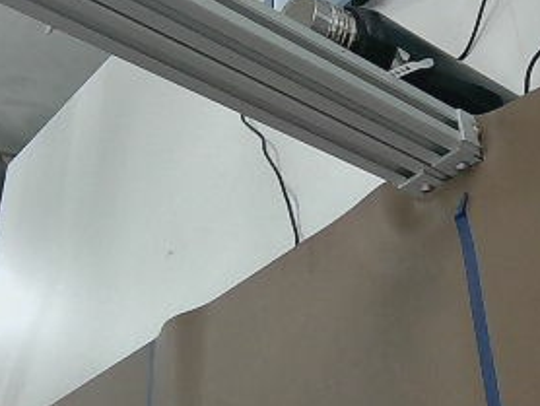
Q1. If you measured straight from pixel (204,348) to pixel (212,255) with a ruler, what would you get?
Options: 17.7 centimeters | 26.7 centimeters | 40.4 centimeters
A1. 26.7 centimeters

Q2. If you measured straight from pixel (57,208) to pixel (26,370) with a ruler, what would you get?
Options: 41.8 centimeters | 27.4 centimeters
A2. 27.4 centimeters

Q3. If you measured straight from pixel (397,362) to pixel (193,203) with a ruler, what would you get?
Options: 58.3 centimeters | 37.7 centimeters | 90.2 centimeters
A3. 58.3 centimeters

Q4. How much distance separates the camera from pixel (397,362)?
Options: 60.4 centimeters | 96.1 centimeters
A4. 60.4 centimeters

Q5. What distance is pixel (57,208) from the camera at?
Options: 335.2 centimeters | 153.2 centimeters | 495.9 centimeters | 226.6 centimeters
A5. 153.2 centimeters

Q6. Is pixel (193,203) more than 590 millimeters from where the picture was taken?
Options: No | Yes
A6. Yes

